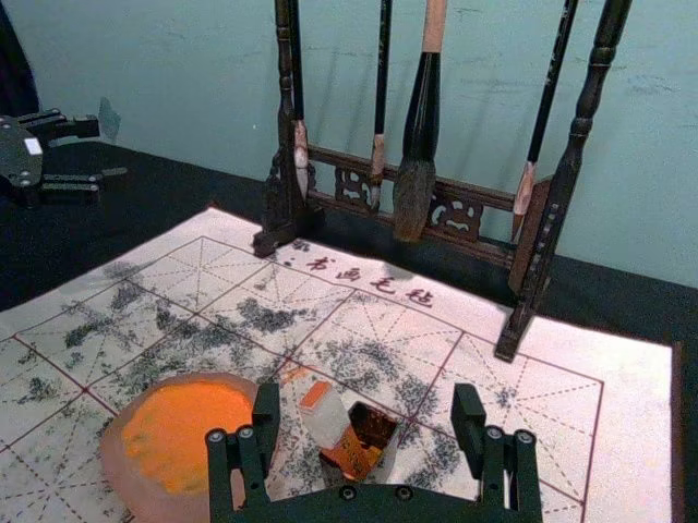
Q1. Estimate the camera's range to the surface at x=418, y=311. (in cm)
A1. 36.1 cm

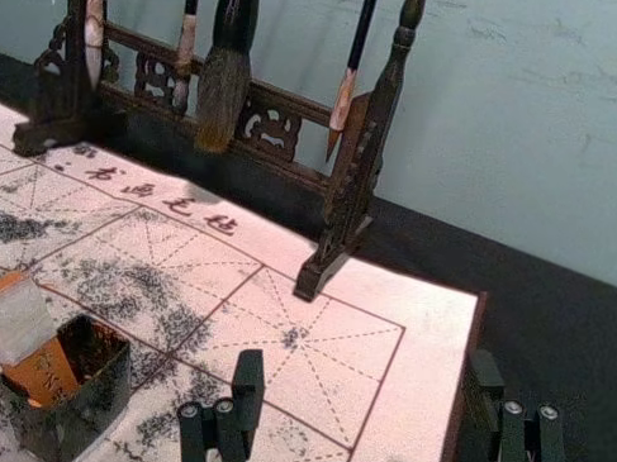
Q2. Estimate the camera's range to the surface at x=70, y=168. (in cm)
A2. 39.0 cm

